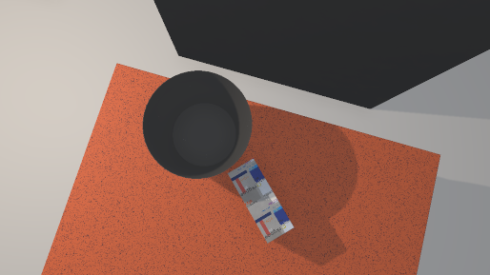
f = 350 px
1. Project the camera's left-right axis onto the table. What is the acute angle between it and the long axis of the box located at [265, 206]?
approx. 60°
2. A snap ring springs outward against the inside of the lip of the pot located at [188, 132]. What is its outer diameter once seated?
approx. 23.4 centimeters
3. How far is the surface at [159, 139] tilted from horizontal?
approx. 79°
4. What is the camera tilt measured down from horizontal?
approx. 83°
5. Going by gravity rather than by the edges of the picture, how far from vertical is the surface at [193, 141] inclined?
approx. 90°
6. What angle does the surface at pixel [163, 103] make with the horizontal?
approx. 81°
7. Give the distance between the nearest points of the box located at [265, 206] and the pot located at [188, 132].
approx. 1.4 centimeters
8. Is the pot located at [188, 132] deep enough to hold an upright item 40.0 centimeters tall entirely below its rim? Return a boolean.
false
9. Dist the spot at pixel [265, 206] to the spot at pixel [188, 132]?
approx. 28.6 centimeters
